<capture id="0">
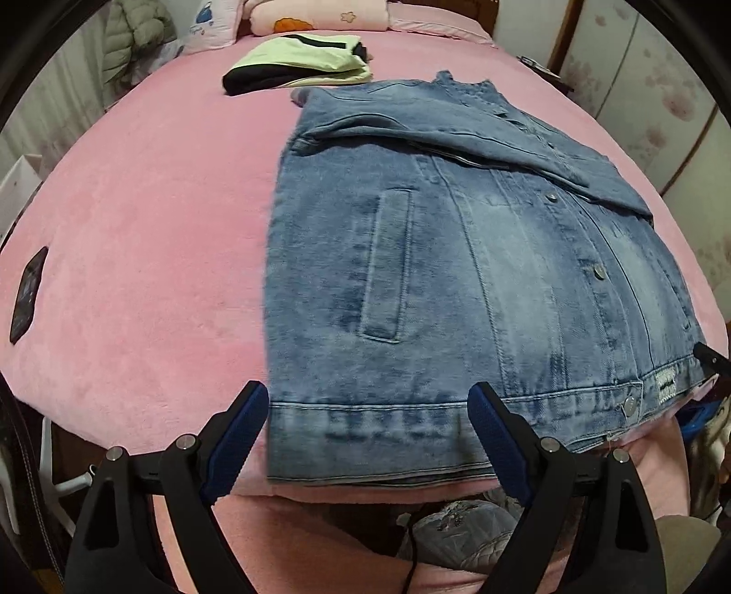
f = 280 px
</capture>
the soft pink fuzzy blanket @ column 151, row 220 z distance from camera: 20.3 cm.
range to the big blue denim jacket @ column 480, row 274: 17.5 cm.
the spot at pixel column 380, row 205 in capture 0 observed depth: 19.8 cm.
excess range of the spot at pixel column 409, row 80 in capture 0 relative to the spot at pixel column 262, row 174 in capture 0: 14.4 cm.
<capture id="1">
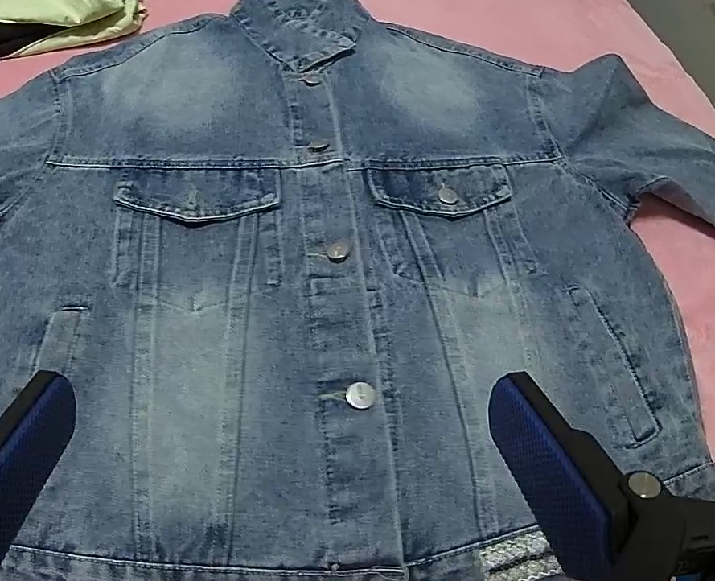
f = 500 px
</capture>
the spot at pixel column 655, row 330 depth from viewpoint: 34.1 cm.
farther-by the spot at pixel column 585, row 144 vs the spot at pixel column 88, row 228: 11.2 cm.
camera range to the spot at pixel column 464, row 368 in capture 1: 30.7 cm.
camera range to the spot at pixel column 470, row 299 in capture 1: 33.6 cm.
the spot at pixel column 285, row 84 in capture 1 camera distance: 43.8 cm.
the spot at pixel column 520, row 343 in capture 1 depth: 32.2 cm.
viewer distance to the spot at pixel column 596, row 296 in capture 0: 17.2 cm.
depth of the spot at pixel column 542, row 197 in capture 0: 23.7 cm.
